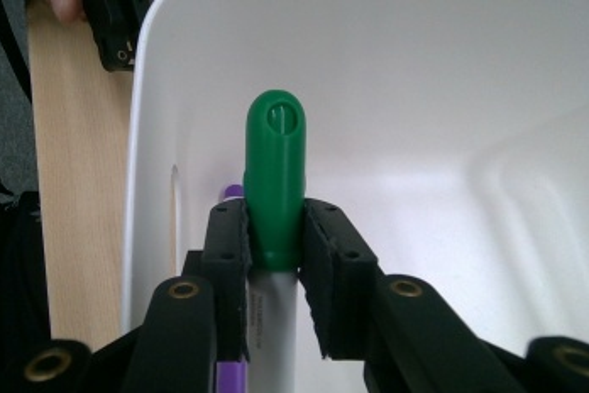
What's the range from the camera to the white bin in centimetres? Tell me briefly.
About 17.0 centimetres.

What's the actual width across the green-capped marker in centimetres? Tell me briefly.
Probably around 1.6 centimetres.

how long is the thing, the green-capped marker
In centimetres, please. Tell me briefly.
About 4.7 centimetres.

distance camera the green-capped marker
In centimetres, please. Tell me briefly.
Close to 9.6 centimetres.

